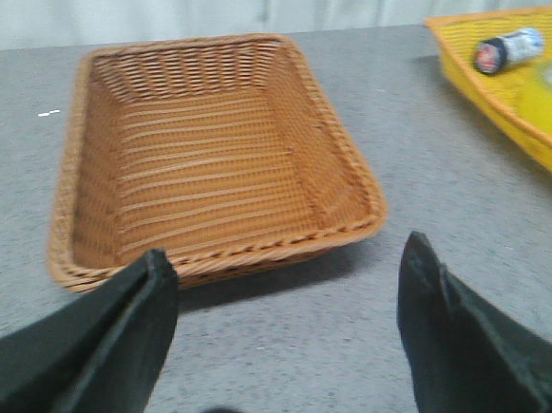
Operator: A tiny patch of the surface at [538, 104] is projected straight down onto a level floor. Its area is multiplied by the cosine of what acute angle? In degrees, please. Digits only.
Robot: 90
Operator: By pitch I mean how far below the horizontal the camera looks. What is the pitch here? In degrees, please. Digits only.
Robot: 45
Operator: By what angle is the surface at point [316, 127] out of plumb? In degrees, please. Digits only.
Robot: 27
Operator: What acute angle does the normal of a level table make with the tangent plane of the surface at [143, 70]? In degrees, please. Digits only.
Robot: 14
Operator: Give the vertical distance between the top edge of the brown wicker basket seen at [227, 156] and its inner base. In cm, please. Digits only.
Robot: 5.8
